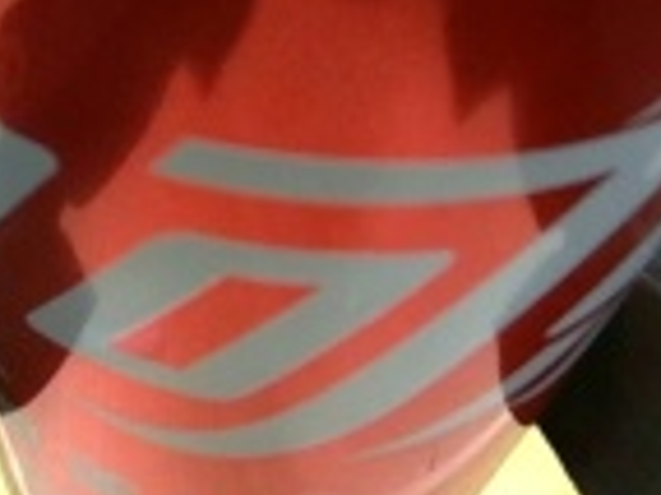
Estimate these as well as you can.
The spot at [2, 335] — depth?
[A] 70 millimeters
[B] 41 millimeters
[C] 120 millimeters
[A]
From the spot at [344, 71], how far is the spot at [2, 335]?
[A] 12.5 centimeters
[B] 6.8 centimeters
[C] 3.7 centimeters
[C]
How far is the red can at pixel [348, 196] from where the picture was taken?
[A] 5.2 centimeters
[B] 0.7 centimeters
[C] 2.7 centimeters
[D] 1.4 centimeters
[A]
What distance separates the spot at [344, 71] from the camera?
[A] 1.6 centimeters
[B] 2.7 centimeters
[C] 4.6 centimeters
[C]
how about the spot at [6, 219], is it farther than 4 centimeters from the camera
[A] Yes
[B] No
[A]
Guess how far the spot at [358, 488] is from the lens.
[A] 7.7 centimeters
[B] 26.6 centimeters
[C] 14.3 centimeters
[A]
